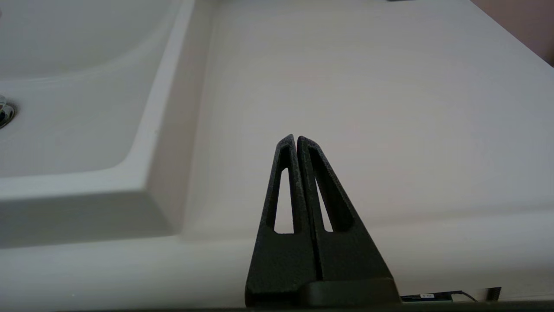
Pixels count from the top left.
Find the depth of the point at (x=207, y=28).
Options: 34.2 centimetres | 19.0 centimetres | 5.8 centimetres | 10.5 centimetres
34.2 centimetres
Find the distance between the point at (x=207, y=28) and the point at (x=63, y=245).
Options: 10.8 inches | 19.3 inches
10.8 inches
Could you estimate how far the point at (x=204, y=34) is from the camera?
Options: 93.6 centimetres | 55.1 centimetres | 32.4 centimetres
32.4 centimetres
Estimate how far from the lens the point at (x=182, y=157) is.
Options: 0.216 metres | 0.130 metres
0.216 metres
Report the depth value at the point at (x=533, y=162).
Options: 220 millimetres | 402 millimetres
220 millimetres
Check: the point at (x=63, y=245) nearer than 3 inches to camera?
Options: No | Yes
No
